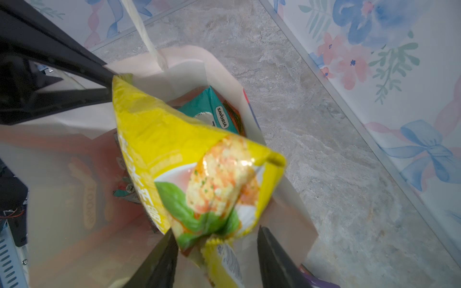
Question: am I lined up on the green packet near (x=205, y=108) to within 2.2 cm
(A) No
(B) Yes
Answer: (A) No

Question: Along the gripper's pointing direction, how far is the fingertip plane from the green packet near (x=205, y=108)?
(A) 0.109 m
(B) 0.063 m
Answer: (A) 0.109 m

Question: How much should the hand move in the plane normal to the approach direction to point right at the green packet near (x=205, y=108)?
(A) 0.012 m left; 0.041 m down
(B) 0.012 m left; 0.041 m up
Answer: (B) 0.012 m left; 0.041 m up

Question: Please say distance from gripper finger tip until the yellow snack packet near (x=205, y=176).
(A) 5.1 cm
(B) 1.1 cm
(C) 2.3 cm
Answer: (A) 5.1 cm

